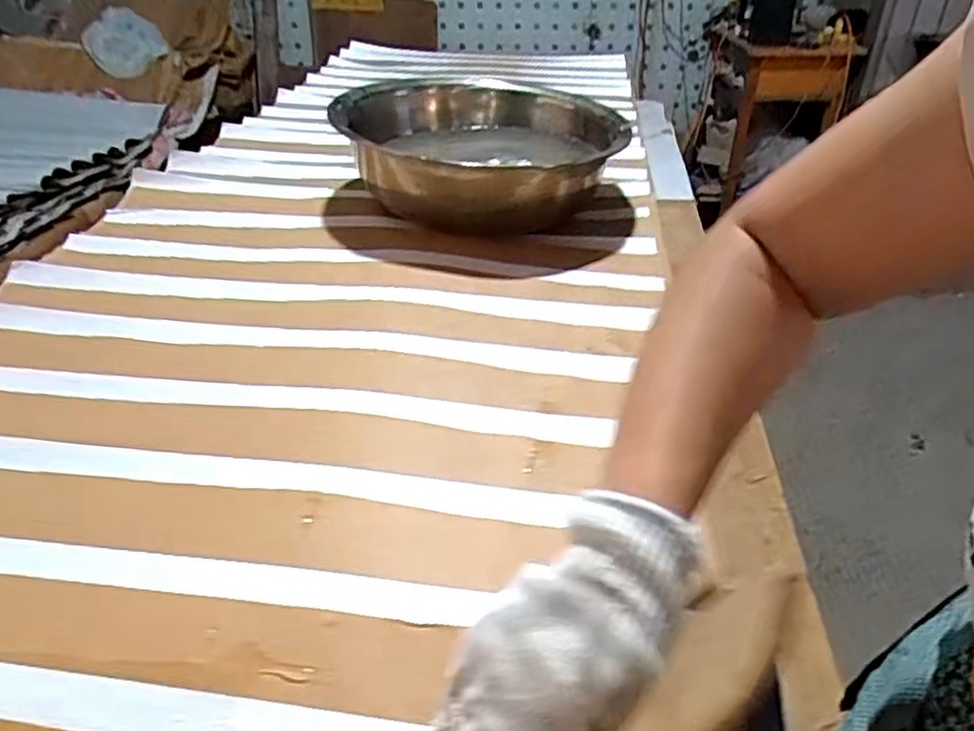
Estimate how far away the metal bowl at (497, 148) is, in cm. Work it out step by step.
Edge pixels: (326, 112), (633, 133)
Physical span ~ 42.4 cm
Span in pixels = sqrt((633 - 326)**2 + (133 - 112)**2) = 308 px
Focal length ~ 690 px
Depth = focal length * physical span / span in pixels = 690 * 42.4 / 308 = 95.0 cm
